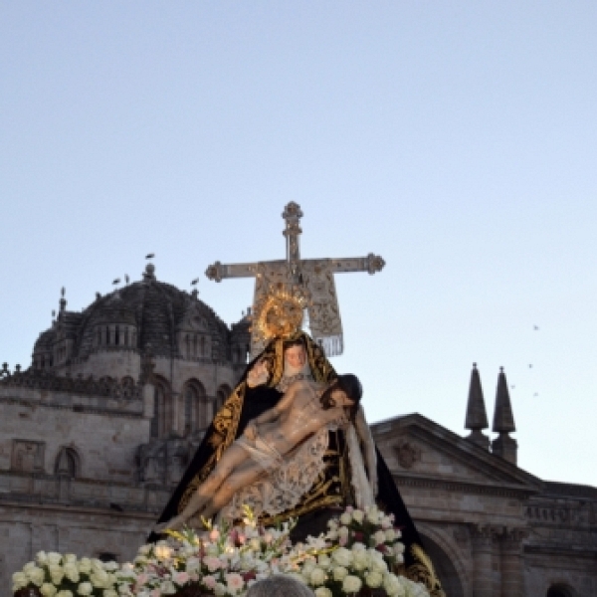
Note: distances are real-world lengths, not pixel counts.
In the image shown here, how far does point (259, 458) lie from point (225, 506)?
0.45 metres

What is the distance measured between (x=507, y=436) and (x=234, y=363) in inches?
530

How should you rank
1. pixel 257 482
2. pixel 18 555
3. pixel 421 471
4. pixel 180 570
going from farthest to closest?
pixel 421 471
pixel 18 555
pixel 257 482
pixel 180 570

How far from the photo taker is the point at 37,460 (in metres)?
52.3

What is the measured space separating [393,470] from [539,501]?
7.99 m

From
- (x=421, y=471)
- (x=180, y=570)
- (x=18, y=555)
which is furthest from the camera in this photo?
(x=421, y=471)

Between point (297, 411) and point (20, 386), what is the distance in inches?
1582

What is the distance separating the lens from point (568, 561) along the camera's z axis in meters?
58.5

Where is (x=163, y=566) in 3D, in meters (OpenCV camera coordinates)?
(-0.83, 1.66, 11.17)

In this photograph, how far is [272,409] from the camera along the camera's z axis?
45.3 ft

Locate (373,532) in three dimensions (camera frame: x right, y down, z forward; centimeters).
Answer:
(50, 157, 1208)

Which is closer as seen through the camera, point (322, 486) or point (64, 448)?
point (322, 486)

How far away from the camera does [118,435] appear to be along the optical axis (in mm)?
54125

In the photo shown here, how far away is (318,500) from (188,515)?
1.01 m

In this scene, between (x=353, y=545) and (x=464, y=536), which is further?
(x=464, y=536)

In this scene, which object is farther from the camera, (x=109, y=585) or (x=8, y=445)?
(x=8, y=445)

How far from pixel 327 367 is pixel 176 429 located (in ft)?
170

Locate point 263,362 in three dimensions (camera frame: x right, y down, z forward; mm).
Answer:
(-277, 503, 14164)

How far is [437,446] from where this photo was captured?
5488cm

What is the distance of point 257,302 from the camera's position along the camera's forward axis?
1465 cm

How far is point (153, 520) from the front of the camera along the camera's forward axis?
1890 inches

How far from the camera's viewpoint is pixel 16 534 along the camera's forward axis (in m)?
46.0

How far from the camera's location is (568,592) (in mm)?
58625
